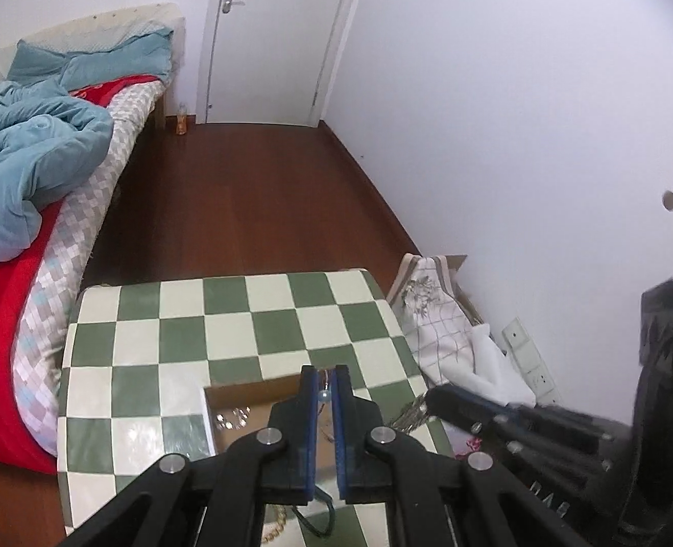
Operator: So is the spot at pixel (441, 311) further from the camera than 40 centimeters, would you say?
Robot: yes
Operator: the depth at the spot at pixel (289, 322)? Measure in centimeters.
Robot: 50.0 centimeters
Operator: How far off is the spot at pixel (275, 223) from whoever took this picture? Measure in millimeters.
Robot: 1381 millimeters
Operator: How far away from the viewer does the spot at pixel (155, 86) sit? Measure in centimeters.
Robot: 120.3 centimeters
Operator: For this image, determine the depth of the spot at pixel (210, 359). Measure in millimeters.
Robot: 416 millimeters
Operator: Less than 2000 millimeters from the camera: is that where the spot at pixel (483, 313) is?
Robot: yes
